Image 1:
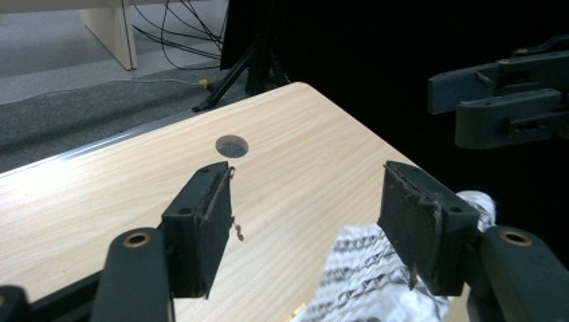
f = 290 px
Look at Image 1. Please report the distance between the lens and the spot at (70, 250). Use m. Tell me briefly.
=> Roughly 0.285 m.
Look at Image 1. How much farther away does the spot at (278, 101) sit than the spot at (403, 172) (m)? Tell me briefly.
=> by 0.446 m
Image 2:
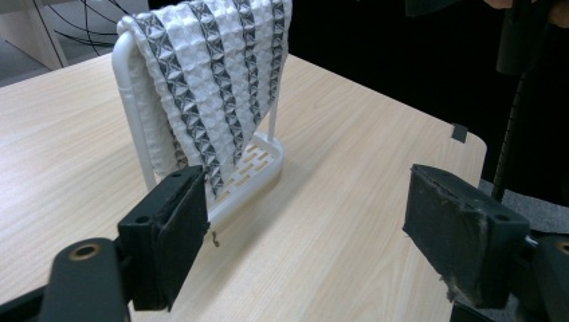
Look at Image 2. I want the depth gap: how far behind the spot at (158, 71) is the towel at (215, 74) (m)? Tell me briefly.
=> About 0.036 m.
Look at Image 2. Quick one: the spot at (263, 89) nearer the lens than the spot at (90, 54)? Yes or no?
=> Yes.
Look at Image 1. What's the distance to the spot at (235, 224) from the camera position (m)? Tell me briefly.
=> Around 0.347 m.
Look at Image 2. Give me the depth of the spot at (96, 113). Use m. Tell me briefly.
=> 0.381 m, roughly.
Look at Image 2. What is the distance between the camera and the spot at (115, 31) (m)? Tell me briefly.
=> About 1.798 m.
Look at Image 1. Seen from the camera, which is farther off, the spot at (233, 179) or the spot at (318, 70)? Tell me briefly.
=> The spot at (318, 70) is further.
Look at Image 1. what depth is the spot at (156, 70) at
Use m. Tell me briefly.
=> Close to 1.537 m.
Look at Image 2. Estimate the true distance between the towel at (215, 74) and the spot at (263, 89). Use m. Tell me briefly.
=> Close to 0.070 m.
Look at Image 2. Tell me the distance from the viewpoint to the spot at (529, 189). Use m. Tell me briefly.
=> The depth is 1.085 m.
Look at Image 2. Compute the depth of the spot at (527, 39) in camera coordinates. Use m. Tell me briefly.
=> It's about 0.206 m away.
